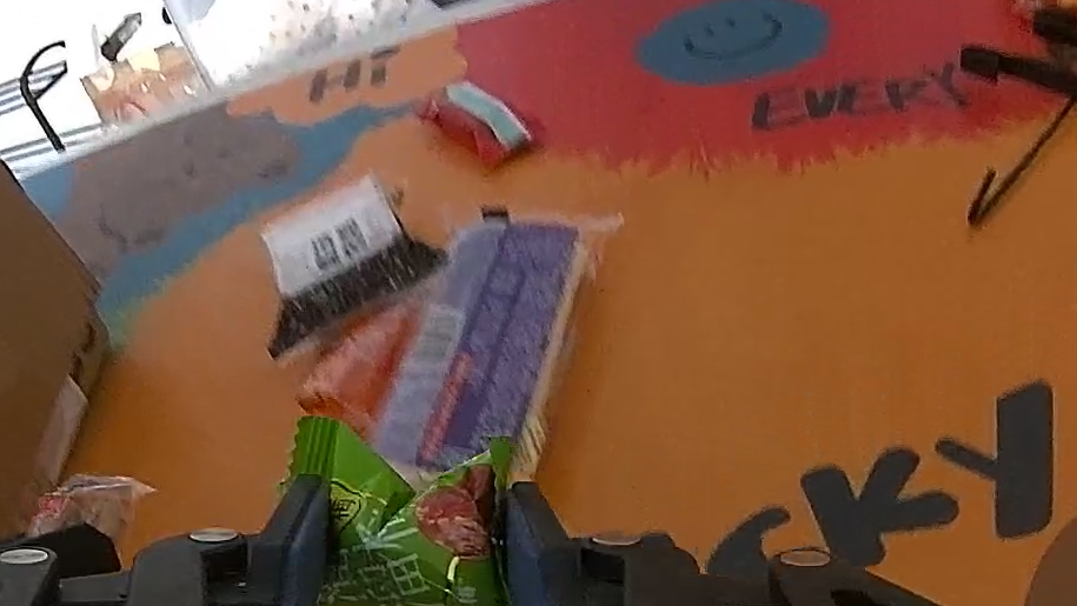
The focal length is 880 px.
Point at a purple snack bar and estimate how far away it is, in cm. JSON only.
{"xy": [465, 385], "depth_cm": 23.8}
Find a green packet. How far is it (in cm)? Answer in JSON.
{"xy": [412, 554], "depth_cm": 12.1}
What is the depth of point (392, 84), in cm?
46.8
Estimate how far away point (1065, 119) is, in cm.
26.0
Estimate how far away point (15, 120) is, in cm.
222.8
